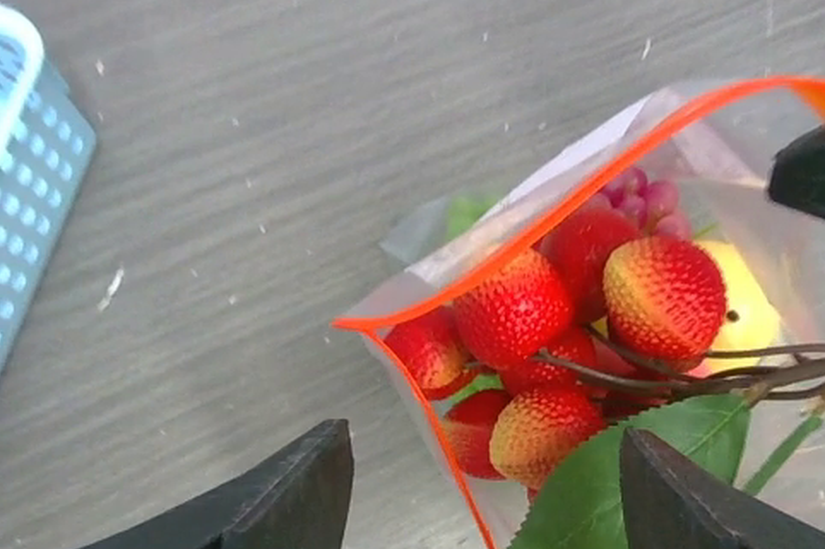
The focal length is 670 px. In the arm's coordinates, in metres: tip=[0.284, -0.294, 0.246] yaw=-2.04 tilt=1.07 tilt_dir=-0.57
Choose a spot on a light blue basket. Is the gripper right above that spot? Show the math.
Light blue basket: pixel (19, 141)
Spot straight below the gripper: (412, 463)
Error right in the picture ≈ -0.180 m
Error up in the picture ≈ 0.133 m
Picture right, in the arm's axes = (cos(yaw), sin(yaw)) = (cos(-2.04), sin(-2.04)) = (-0.452, -0.892)
Picture up, in the arm's axes = (-sin(yaw), cos(yaw)) = (0.892, -0.452)
Move = error right × picture right + error up × picture up = -0.180 × (-0.452, -0.892) + 0.133 × (0.892, -0.452) = (0.200, 0.100) m
New position = tip + move = (0.284, -0.294) + (0.200, 0.100) = (0.484, -0.194) m
Length of the move = √(0.200² + 0.100²) = 0.224 m
Lined up (within 0.02 m)? 0.224 ≥ 0.02, so no
